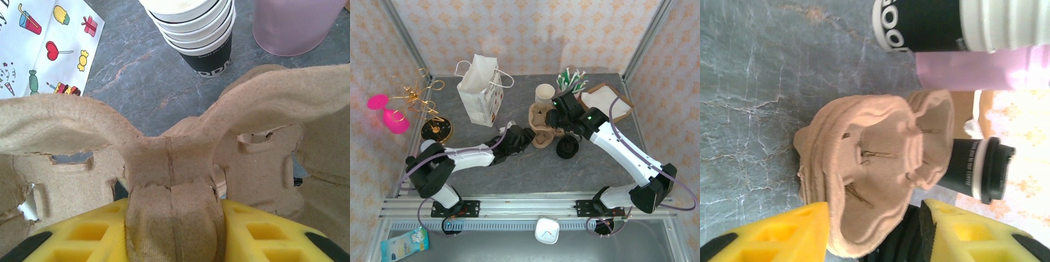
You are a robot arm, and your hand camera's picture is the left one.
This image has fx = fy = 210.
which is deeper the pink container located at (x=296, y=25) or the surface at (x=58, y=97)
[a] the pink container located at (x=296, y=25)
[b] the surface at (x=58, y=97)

a

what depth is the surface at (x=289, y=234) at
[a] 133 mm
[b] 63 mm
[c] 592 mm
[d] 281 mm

b

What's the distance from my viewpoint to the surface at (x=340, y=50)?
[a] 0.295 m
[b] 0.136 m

a

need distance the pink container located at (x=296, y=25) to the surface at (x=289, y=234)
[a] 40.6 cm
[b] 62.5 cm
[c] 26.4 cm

c

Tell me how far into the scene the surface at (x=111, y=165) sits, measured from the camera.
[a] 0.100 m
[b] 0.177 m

a

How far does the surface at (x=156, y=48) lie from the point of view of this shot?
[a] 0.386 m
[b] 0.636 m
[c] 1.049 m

a

